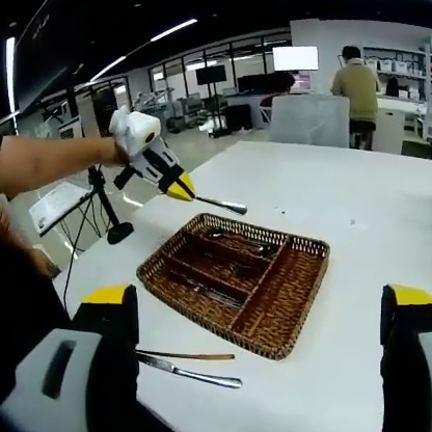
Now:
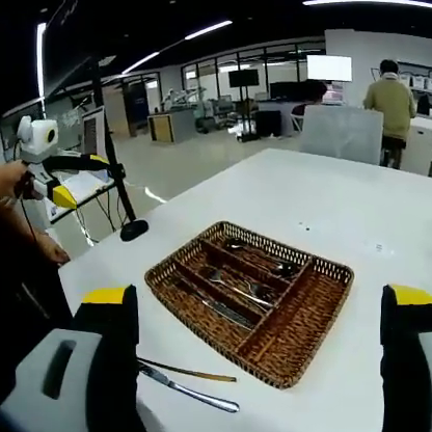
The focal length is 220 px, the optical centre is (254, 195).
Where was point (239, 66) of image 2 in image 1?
[206, 64]
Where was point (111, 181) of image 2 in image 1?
[92, 188]
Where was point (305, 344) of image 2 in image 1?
[293, 315]
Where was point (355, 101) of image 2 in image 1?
[323, 88]
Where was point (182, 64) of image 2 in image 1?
[149, 66]
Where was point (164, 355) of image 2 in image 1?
[163, 343]
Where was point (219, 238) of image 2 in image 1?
[201, 229]
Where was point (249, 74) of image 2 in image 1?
[216, 70]
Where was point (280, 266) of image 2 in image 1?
[261, 248]
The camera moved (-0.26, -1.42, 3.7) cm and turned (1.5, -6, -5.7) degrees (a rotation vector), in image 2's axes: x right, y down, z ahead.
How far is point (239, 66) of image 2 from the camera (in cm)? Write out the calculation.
Same point in image 1: (206, 64)
Lens distortion: too large to triangulate
Depth by eye ≈ 525.7 cm
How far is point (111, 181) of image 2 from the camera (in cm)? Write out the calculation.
Same point in image 1: (92, 188)
Lens distortion: too large to triangulate
Depth by eye ≈ 61.1 cm
